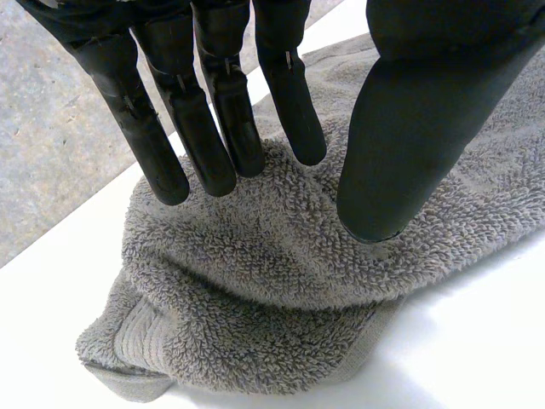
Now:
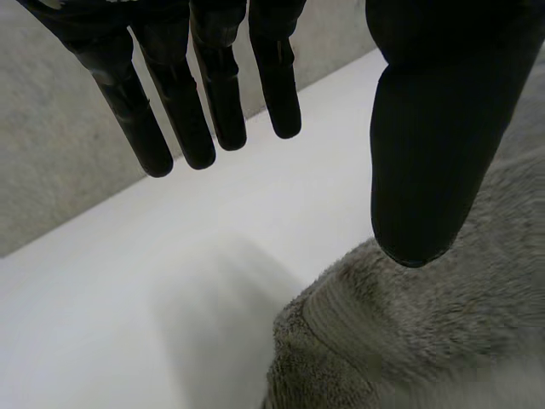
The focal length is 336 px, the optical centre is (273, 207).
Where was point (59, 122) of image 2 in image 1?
[25, 132]
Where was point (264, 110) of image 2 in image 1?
hidden
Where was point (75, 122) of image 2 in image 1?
[41, 130]
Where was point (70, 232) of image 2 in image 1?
[55, 235]
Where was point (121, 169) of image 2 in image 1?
[95, 169]
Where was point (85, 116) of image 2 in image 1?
[50, 123]
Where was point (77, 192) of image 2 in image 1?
[57, 198]
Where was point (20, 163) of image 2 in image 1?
out of view
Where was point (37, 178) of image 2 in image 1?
[14, 190]
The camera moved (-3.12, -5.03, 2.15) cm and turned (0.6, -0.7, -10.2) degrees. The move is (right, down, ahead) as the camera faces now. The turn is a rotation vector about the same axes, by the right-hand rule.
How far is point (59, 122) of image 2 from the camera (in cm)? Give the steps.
In image 1: (25, 132)
Lens distortion: small
With the camera's turn undone = (25, 132) rotated by (-0.6, 0.7, 10.2) degrees = (49, 94)
Parallax in y = 94 − 122 = -28 px
Pixels from centre = 94 − 207 = -113 px
Depth = (focal length × move down − pixels from centre × move ahead) / parallax = (336 × (-5.03) − (-113) × 2.15) / (-28) = (-1690.08 − (-242.95)) / (-28) = -1447.13 / (-28) = 51.7 cm
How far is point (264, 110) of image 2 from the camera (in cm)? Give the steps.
In image 1: hidden, so can't triangulate
Depth ≈ 69.3 cm
